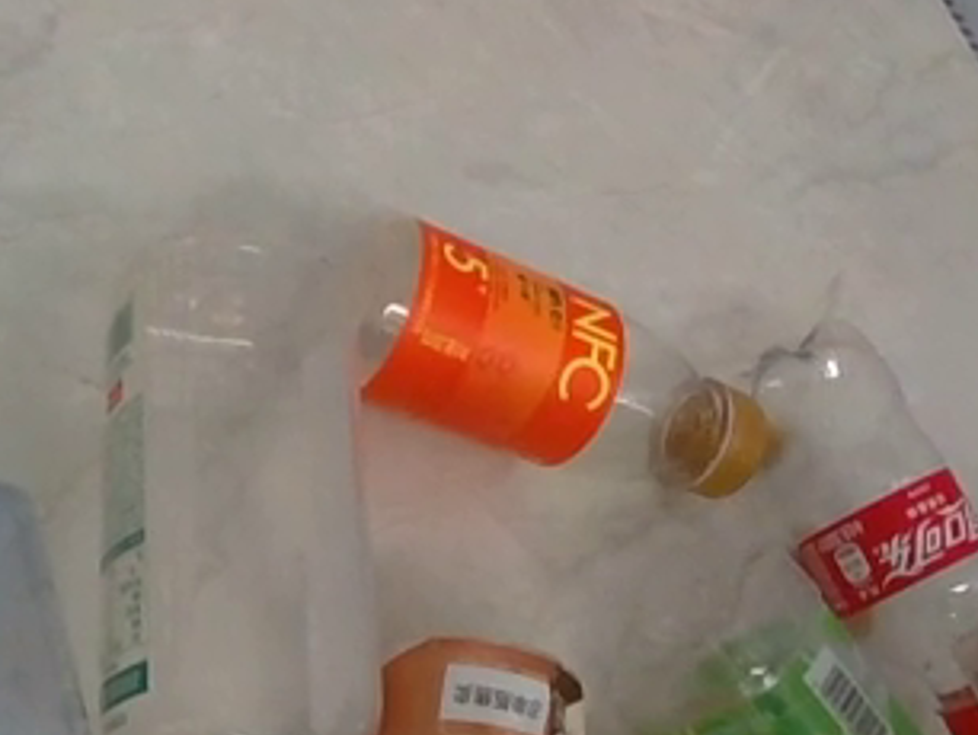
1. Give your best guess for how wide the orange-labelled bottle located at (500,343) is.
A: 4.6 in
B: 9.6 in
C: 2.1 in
C: 2.1 in
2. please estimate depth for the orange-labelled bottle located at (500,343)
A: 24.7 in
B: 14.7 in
B: 14.7 in
